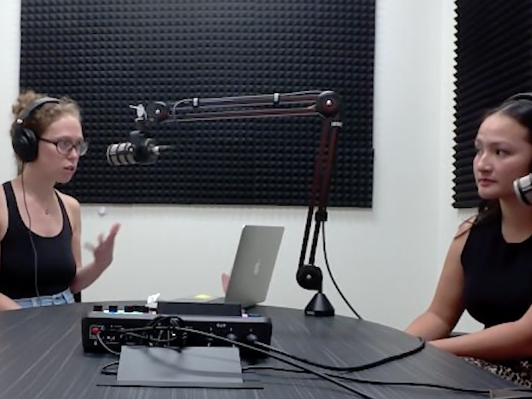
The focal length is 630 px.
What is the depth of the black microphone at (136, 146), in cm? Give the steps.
Edge pixels: (105, 151), (173, 148)
Physical span across the line of sight ≈ 18.4 cm
Span in the image = √((173 - 105)² + (151 - 148)²) = 68 px
Depth = focal length · physical span / span in the image = 630 · 18.4 / 68 = 170.5 cm
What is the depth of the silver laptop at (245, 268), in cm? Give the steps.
Edge pixels: (193, 301), (283, 228)
Physical span across the line of sight ≈ 32.7 cm
Span in the image = √((283 - 193)² + (301 - 228)²) = 116 px
Depth = focal length · physical span / span in the image = 630 · 32.7 / 116 = 177.6 cm
